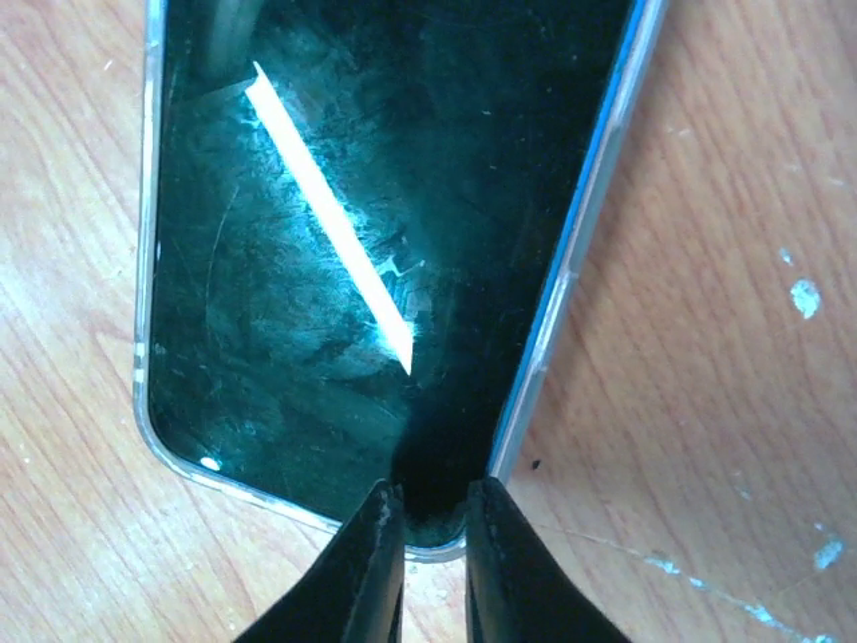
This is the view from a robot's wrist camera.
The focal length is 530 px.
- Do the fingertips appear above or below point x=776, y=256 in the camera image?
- below
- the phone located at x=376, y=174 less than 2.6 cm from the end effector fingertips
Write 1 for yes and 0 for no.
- 0
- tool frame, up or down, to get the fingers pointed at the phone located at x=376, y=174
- up
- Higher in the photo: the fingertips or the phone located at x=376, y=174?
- the phone located at x=376, y=174
